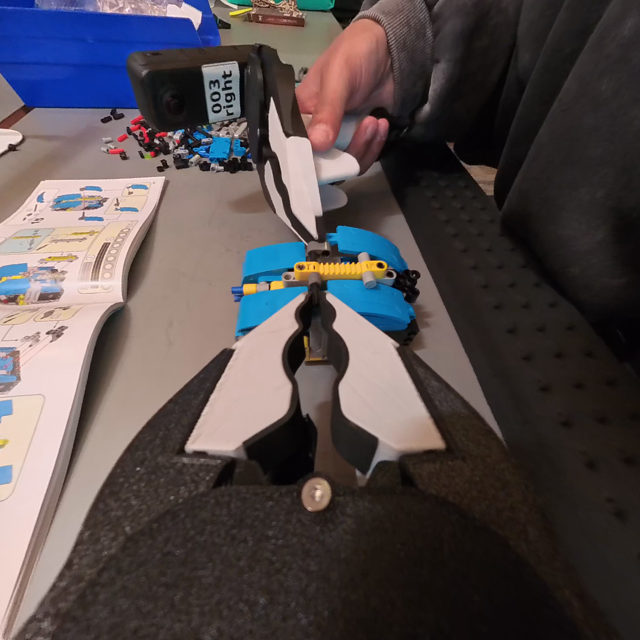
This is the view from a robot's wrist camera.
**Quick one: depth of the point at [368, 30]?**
about 8.1 inches

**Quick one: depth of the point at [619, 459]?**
about 5.8 inches

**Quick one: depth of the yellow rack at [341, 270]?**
about 6.3 inches

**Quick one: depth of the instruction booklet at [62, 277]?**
about 8.1 inches

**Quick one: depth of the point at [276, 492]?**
about 2.0 inches

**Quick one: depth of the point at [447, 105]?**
about 10.4 inches

